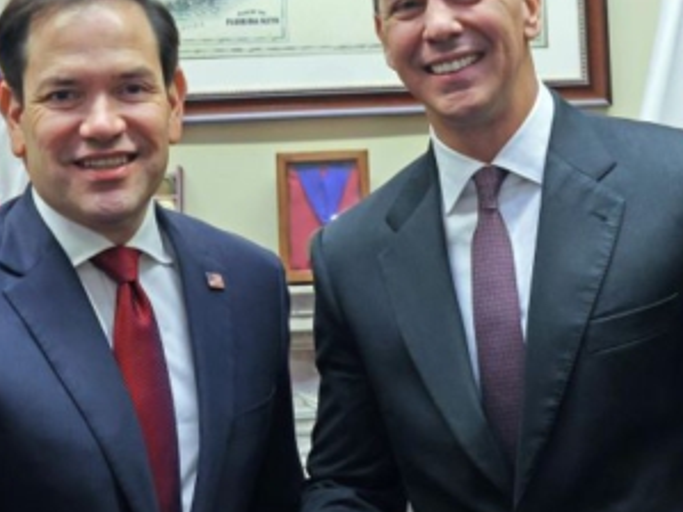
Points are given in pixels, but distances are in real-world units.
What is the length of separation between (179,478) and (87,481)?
11 cm

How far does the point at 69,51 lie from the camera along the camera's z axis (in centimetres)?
154

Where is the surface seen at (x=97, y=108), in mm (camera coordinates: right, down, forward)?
(-241, -146, 1524)

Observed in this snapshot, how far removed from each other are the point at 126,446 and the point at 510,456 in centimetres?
37

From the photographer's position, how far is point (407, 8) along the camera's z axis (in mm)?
1585

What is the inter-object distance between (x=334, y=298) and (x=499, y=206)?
21cm

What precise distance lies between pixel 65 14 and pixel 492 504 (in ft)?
2.15

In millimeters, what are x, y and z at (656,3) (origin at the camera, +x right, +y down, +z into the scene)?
(655, -526, 3070)

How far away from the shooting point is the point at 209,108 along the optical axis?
3.04 meters

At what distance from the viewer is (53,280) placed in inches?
59.5

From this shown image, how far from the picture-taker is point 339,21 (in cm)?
305

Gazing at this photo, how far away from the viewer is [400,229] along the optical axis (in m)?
1.61

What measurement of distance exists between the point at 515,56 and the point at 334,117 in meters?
1.50

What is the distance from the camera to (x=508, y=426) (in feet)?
4.90

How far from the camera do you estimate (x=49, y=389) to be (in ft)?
4.76

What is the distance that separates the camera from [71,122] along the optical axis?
1.53m

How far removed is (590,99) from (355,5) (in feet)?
1.69

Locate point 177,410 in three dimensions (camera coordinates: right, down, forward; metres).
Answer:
(-0.16, 0.16, 1.53)
